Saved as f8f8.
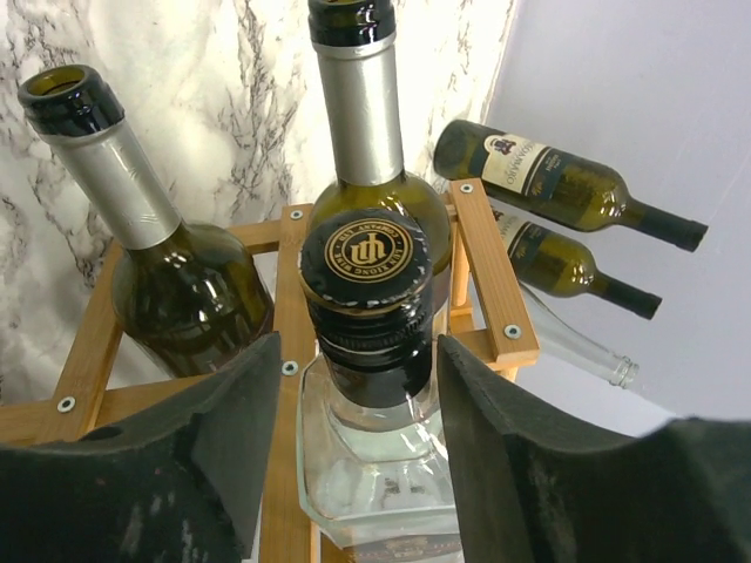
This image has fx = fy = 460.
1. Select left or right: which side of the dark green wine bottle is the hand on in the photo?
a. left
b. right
a. left
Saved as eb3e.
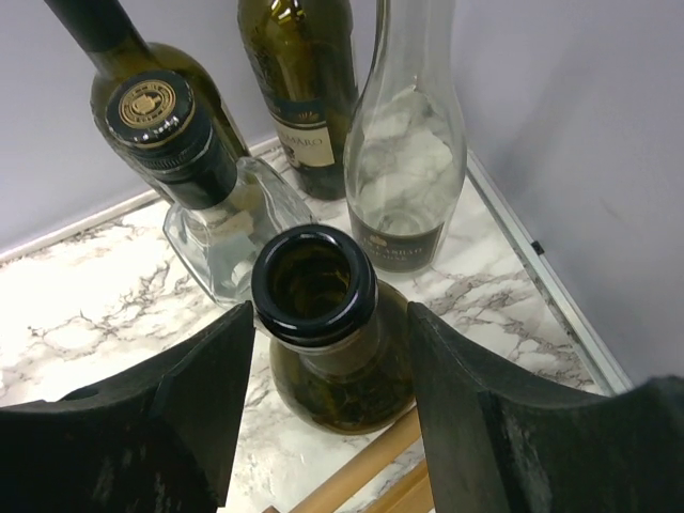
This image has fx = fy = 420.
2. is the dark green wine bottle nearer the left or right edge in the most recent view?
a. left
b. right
a. left
